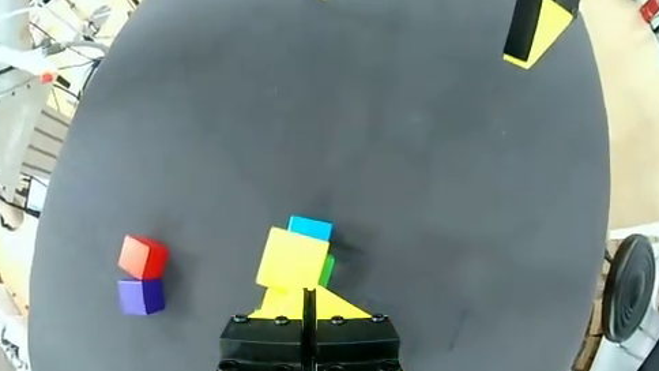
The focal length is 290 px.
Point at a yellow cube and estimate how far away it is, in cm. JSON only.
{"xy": [292, 262], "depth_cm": 13.7}
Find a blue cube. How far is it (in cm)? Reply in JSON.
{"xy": [319, 229], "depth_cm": 19.8}
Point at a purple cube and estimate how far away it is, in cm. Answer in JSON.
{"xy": [140, 298], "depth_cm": 19.3}
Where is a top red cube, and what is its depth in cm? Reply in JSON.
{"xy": [143, 257], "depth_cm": 20.0}
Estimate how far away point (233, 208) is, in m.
0.235
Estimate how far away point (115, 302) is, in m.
0.222
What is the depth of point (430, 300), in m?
0.211
